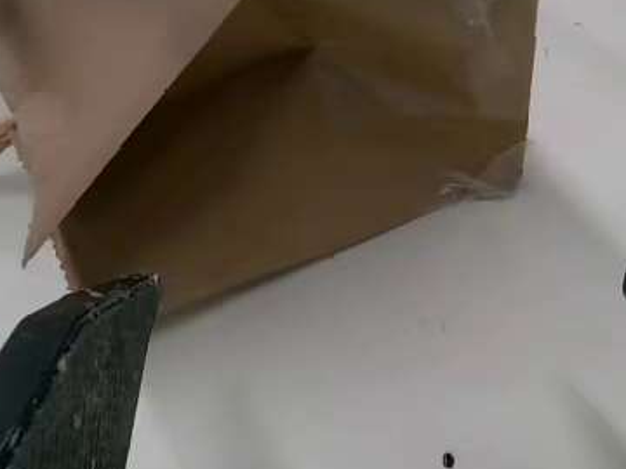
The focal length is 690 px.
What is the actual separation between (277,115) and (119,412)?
0.09m

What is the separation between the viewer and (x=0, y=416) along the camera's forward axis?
6.4 centimetres

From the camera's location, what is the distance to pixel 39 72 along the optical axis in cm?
15.4

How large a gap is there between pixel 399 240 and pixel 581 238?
4.7cm

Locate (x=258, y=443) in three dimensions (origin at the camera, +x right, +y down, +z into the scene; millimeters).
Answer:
(-12, 44, 146)

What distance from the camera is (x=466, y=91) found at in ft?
0.52

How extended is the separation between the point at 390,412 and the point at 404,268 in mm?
38

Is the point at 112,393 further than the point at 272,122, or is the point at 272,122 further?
the point at 272,122

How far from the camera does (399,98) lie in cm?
16.0

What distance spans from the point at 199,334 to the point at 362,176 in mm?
54

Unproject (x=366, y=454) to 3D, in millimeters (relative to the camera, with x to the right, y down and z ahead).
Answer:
(11, 46, 145)

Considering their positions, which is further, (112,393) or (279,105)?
(279,105)

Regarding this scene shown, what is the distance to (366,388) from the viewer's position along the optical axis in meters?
0.15

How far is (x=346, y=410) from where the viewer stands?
0.15 metres

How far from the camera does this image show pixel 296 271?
172mm

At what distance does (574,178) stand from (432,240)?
0.05 meters

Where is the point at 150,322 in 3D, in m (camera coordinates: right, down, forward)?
(-0.024, 0.013, 0.102)

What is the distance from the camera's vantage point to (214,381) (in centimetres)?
15.4

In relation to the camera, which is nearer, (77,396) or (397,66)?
(77,396)

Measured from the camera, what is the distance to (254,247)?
16.4cm
